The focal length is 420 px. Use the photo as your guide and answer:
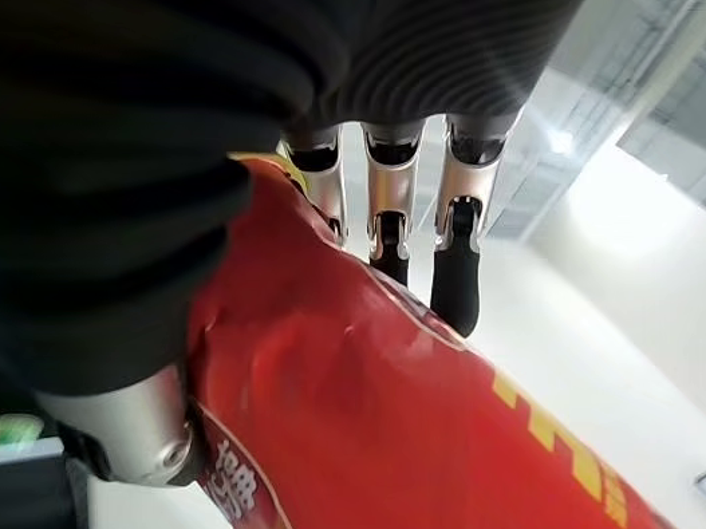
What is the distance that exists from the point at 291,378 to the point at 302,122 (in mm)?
64

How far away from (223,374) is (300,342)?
0.016 m

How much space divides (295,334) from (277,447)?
22 millimetres

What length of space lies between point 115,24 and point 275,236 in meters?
0.059

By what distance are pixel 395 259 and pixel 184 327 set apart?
113 millimetres

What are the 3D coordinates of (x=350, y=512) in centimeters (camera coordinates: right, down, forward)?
(-0.1, 4.4, 7.2)

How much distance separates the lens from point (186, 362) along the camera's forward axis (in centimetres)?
8.0

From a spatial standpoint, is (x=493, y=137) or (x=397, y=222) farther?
(x=397, y=222)

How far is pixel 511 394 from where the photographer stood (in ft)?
0.285

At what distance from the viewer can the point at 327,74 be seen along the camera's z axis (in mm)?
63

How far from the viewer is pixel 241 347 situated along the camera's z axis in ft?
0.267

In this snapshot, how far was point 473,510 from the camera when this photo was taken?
70 mm

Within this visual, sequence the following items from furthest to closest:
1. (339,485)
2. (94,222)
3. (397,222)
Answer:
1. (397,222)
2. (339,485)
3. (94,222)

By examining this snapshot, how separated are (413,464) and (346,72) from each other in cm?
6.6

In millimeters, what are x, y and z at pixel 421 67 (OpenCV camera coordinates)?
(11, -33, 74)

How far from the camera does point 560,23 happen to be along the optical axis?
2.76 inches

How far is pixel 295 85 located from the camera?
5.9 centimetres

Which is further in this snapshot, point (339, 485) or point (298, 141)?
point (298, 141)

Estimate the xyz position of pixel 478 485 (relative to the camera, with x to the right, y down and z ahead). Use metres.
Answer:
(0.022, 0.039, 0.072)

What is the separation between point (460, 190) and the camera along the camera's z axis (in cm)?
14.1

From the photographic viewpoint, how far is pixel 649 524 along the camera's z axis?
7.8 centimetres

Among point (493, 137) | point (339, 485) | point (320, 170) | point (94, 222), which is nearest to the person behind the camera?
point (94, 222)

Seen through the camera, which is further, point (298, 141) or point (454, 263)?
point (454, 263)
